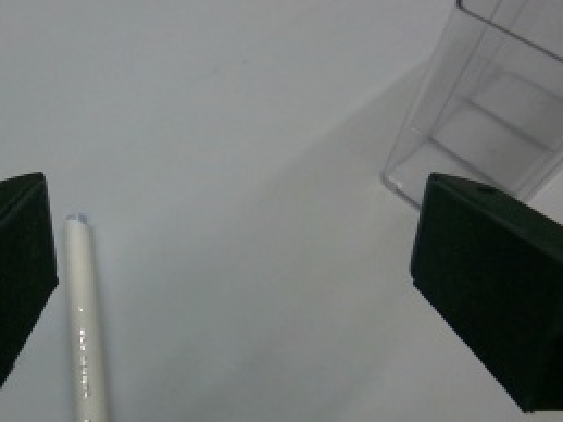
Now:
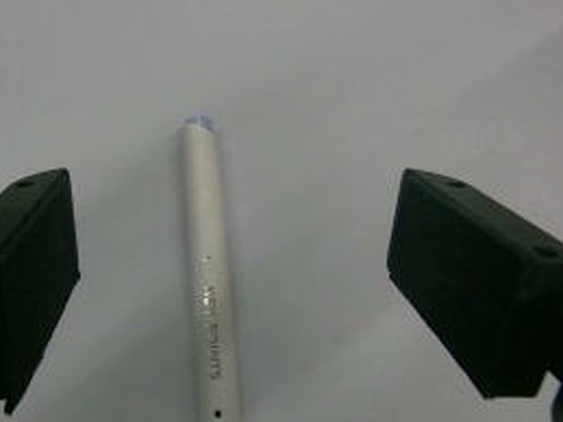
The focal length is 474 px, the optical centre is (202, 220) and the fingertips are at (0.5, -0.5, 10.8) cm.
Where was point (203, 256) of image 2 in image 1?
[78, 307]
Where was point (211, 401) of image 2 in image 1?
[83, 412]
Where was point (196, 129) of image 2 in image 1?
[74, 223]
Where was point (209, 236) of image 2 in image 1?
[83, 295]
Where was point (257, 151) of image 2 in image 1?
[122, 234]
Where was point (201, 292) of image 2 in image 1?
[77, 334]
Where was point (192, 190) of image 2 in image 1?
[70, 264]
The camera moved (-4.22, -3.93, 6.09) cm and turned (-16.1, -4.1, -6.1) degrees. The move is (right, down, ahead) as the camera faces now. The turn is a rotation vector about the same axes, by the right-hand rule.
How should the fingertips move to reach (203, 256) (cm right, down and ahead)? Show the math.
Match in image 1: (78, 307)
Lens distortion: small
Corrected for the turn = (78, 307) rotated by (16.1, 4.1, 6.1) degrees = (113, 161)
Shift in y = 161 - 256 = -95 px
Pixels from centre = 161 - 220 = -59 px
Depth = (focal length * move down - pixels from centre * move ahead) / shift = (474 * (-3.93) - (-59) * 6.09) / (-95) = (-1862.82 - (-359.31)) / (-95) = -1503.51 / (-95) = 15.8 cm
Right of the camera = (x - centre x) * depth / focal length = (203 - 202) * 15.8 / 474 = 0.0 cm
Down from the camera = (y - centre y) * depth / focal length = (256 - 220) * 15.8 / 474 = 1.2 cm
Offset = (right, down, depth) - fingertips = (0.0, 1.2, 15.8) - (0.5, -0.5, 10.8) = (-0.5, 1.7, 5.0) cm
Between the fingers? no
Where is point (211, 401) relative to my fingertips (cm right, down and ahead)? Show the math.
Match in image 1: (83, 412)
Lens distortion: small
Corrected for the turn = (83, 412) rotated by (16.1, 4.1, 6.1) degrees = (114, 257)
Shift in y = 257 - 401 = -144 px
Pixels from centre = 257 - 220 = 37 px
Depth = (focal length * move down - pixels from centre * move ahead) / shift = (474 * (-3.93) - 37 * 6.09) / (-144) = (-1862.82 - 225.33) / (-144) = -2088.15 / (-144) = 14.5 cm
Right of the camera = (x - centre x) * depth / focal length = (211 - 202) * 14.5 / 474 = 0.3 cm
Down from the camera = (y - centre y) * depth / focal length = (401 - 220) * 14.5 / 474 = 5.5 cm
Offset = (right, down, depth) - fingertips = (0.3, 5.5, 14.5) - (0.5, -0.5, 10.8) = (-0.2, 6.0, 3.7) cm
Between the fingers? no
